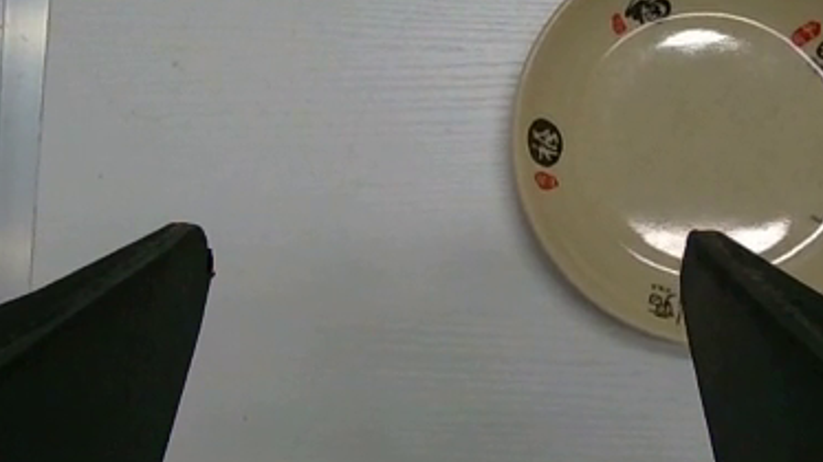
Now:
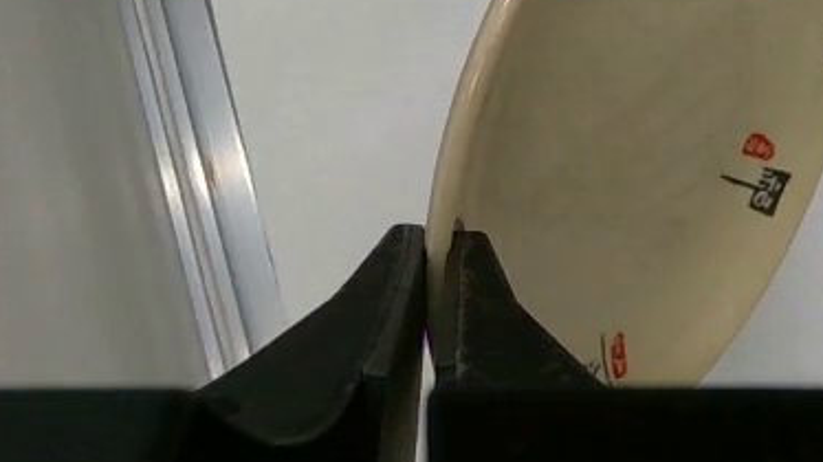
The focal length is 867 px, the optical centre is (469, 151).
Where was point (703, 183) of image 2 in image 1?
moved
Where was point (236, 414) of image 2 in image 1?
on the gripper
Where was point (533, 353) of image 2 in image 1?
on the gripper
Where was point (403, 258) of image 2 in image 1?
on the gripper
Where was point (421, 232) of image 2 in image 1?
on the gripper
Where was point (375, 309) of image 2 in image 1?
on the gripper
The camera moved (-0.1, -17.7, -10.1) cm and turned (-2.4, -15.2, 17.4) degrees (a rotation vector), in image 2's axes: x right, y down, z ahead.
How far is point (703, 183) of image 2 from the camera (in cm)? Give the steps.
Match in image 1: it moved, so can't triangulate
Estimated depth ≈ 22.8 cm
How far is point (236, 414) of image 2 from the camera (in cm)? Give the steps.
Match in image 1: it moves with the camera, so can't triangulate
Estimated depth ≈ 7.1 cm
